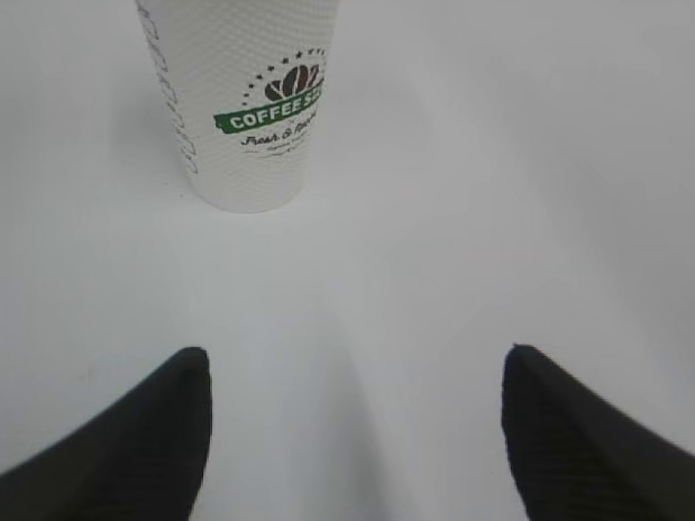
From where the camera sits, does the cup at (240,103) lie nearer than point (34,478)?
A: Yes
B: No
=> B
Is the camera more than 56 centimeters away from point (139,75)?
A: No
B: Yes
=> A
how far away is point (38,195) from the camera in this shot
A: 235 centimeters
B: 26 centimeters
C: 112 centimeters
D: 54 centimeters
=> B
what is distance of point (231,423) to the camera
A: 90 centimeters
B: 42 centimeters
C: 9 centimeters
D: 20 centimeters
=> D
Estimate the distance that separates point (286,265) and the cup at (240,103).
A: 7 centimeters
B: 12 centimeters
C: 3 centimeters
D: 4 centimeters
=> A
